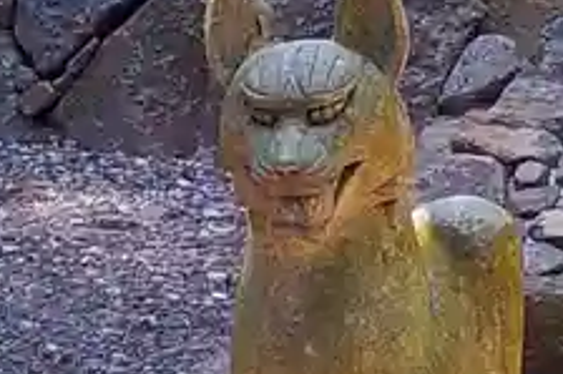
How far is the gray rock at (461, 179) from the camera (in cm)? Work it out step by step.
Opposite edges: (418, 175), (506, 180)
Real size ≈ 18.4 cm
Apparent size = √((506 - 418)² + (180 - 175)²) = 88 px
Focal length ≈ 2380 px
Distance = focal length · real size / apparent size = 2380 · 18.4 / 88 = 497.6 cm
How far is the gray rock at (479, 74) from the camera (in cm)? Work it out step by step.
Opposite edges: (506, 36), (446, 114)
Real size ≈ 24.6 cm
Apparent size = √((506 - 446)² + (114 - 36)²) = 98 px
Distance = focal length · real size / apparent size = 2380 · 24.6 / 98 = 597.4 cm
